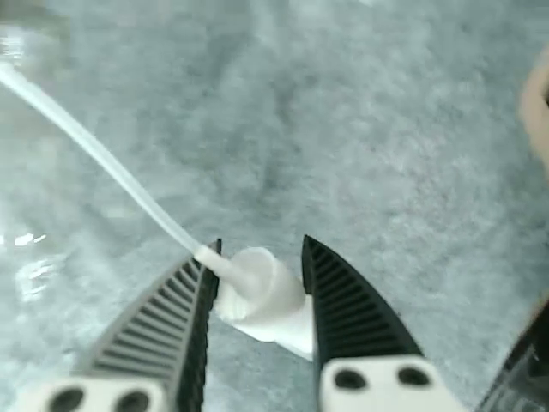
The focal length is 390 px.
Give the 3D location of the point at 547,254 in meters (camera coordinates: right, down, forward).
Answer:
(0.114, 0.018, 0.161)

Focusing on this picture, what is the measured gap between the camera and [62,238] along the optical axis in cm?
18.9

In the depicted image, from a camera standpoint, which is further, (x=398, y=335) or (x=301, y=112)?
(x=301, y=112)

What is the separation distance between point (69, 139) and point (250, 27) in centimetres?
9.6

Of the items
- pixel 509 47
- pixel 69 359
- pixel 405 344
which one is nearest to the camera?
pixel 405 344

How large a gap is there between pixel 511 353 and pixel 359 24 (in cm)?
15.5

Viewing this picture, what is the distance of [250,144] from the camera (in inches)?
6.55

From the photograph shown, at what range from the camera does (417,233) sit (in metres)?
0.17

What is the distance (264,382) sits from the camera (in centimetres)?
19.1

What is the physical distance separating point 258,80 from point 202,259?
8.3 cm

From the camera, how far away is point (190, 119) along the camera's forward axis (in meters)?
0.17

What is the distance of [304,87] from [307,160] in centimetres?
3.0

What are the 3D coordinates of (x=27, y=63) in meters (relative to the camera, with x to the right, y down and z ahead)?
(-0.108, -0.064, 0.170)

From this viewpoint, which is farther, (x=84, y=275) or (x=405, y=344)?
(x=84, y=275)

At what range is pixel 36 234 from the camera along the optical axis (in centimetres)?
19.1

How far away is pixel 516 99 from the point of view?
5.91 inches

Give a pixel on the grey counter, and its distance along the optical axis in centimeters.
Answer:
(386,129), 15.8 centimeters

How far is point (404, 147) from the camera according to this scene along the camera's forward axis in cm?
15.9
